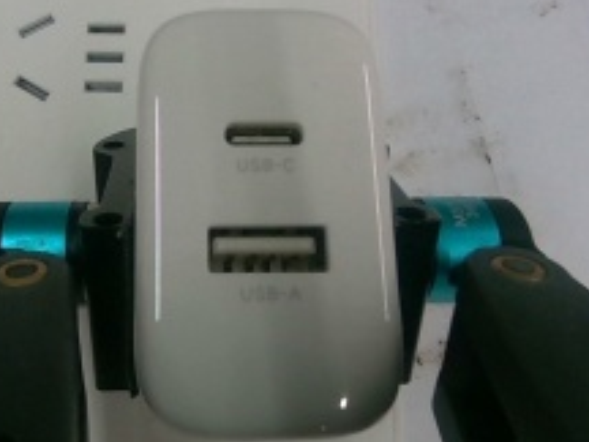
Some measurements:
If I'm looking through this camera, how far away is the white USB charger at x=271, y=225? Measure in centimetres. The white USB charger at x=271, y=225 is at a depth of 7.9 centimetres.
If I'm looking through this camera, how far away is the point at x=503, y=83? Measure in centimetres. The point at x=503, y=83 is at a depth of 16.3 centimetres.
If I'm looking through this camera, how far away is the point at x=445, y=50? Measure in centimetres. The point at x=445, y=50 is at a depth of 16.2 centimetres.
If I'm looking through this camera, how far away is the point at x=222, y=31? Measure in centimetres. The point at x=222, y=31 is at a depth of 8.4 centimetres.
